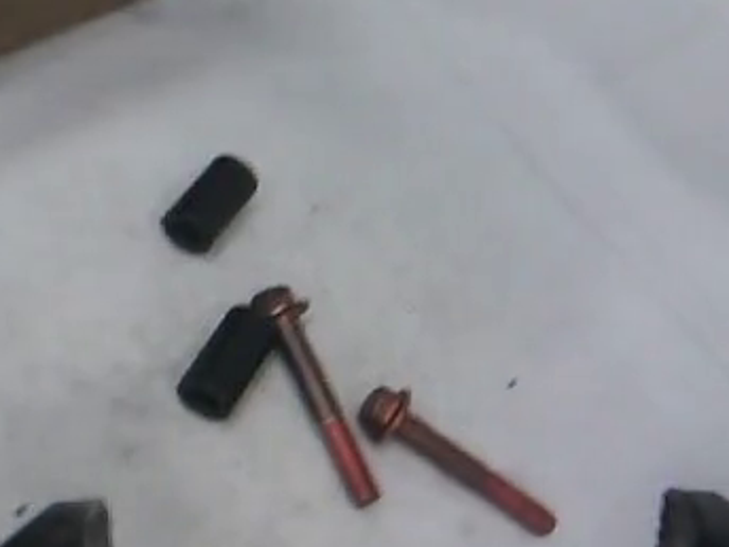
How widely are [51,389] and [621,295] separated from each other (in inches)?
8.18

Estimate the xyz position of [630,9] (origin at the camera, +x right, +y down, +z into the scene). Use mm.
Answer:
(117, -116, 461)

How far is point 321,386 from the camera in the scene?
1.007 feet

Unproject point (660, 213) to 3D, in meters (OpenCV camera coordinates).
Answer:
(0.116, -0.024, 0.410)

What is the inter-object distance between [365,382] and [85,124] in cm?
11.7

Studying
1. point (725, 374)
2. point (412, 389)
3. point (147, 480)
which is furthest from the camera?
point (725, 374)

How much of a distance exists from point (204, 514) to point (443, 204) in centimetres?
14.3

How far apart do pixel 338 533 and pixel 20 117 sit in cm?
15.4

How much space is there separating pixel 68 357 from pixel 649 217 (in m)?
0.233

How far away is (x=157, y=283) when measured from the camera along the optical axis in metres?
0.305

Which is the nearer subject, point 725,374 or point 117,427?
point 117,427

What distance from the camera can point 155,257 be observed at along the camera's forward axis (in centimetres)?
30.8

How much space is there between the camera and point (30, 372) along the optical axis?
27.6 cm

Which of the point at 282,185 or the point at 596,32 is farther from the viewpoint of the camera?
the point at 596,32

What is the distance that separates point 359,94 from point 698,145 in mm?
157

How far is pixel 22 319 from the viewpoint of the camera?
0.926 ft

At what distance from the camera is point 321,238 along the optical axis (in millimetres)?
336

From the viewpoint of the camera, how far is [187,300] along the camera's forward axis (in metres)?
0.306

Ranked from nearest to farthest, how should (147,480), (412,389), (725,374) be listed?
(147,480) < (412,389) < (725,374)

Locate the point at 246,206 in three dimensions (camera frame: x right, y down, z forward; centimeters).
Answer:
(-3.7, -2.1, 33.0)

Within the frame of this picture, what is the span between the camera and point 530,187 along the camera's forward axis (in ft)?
1.270

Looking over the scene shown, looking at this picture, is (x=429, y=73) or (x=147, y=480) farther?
(x=429, y=73)

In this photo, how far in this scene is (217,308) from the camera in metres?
0.308
